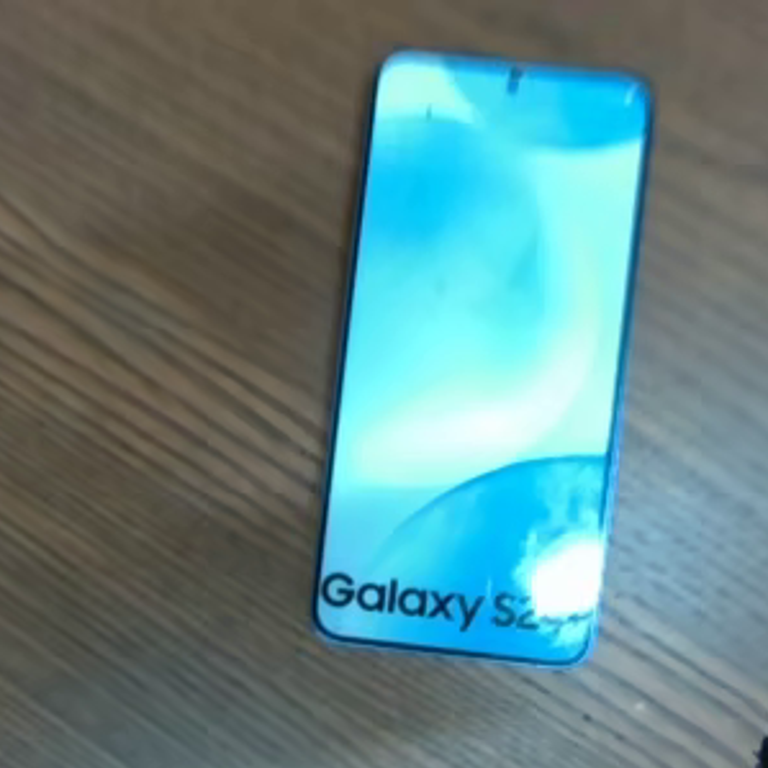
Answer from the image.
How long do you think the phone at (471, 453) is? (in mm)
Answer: 158 mm.
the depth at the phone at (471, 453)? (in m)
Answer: 0.22 m.
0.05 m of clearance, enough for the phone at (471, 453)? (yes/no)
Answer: No.
